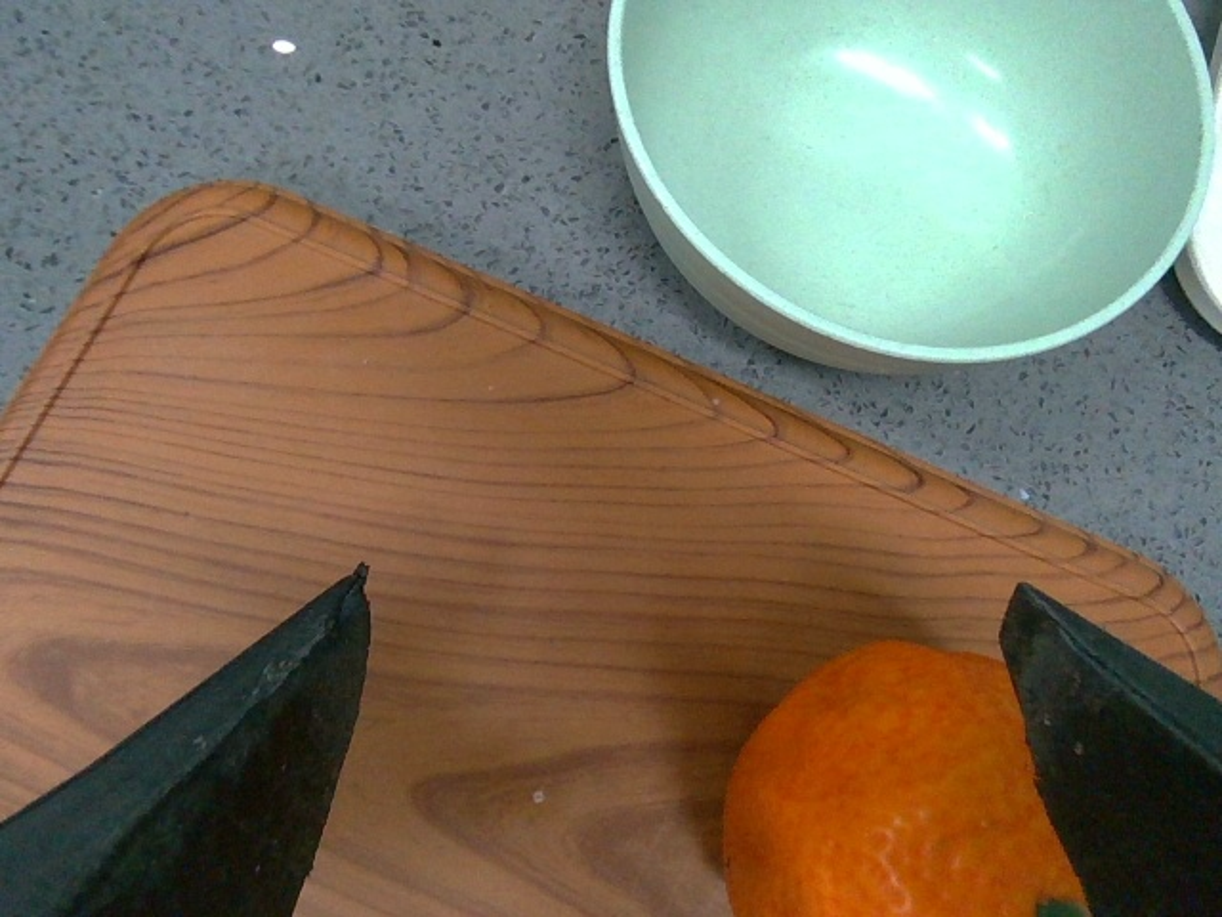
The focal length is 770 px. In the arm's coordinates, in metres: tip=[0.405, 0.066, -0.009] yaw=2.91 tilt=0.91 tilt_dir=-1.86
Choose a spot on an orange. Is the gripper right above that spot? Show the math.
Orange: pixel (890, 791)
Spot straight below the gripper: (623, 682)
Offset right in the image ≈ 0.035 m
Offset up in the image ≈ -0.023 m
Image right, in the arm's axes = (cos(yaw), sin(yaw)) = (cos(2.91), sin(2.91)) = (-0.973, 0.230)
Image up, in the arm's axes = (-sin(yaw), cos(yaw)) = (-0.230, -0.973)
Move = offset right × image right + offset up × image up = 0.035 × (-0.973, 0.230) + (-0.023) × (-0.230, -0.973) = (-0.029, 0.030) m
New position = tip + move = (0.405, 0.066) + (-0.029, 0.030) = (0.376, 0.096) m
Length of the move = √((-0.029)² + 0.030²) = 0.042 m
Lined up (within 0.02 m)? 0.042 ≥ 0.02, so no
